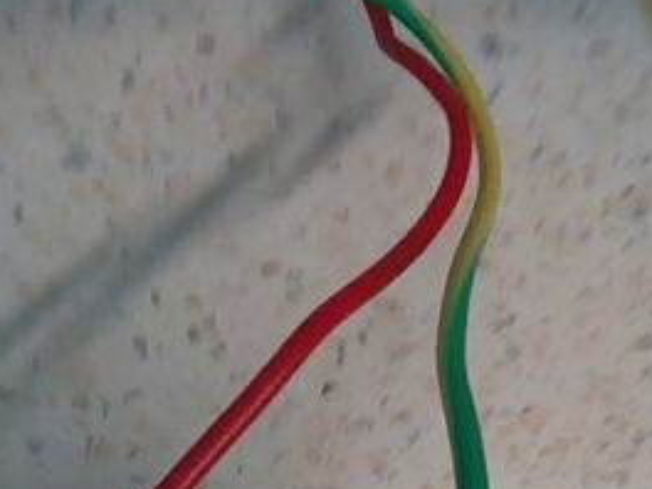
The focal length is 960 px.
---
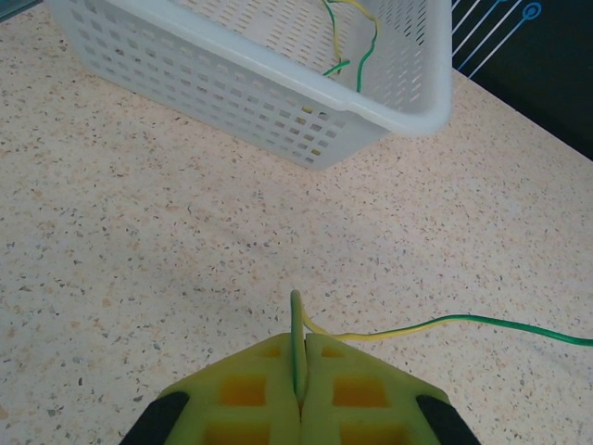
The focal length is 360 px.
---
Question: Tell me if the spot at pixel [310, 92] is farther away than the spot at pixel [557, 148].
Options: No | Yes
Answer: No

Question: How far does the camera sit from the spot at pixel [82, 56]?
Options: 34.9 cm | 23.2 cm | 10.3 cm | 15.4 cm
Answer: 23.2 cm

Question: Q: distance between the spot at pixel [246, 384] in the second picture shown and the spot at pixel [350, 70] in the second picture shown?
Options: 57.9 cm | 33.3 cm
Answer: 33.3 cm

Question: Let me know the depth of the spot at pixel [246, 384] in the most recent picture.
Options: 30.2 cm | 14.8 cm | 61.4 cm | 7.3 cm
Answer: 7.3 cm

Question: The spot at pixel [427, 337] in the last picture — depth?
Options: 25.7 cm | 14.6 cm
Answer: 25.7 cm

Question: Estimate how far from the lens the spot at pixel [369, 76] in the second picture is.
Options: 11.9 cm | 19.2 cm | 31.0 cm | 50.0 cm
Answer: 31.0 cm

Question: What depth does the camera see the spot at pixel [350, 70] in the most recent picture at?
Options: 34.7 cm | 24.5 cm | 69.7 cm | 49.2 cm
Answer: 34.7 cm

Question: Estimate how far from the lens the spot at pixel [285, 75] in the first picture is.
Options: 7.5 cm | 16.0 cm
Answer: 16.0 cm

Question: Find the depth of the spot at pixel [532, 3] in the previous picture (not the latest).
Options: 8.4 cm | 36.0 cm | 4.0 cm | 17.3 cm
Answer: 17.3 cm

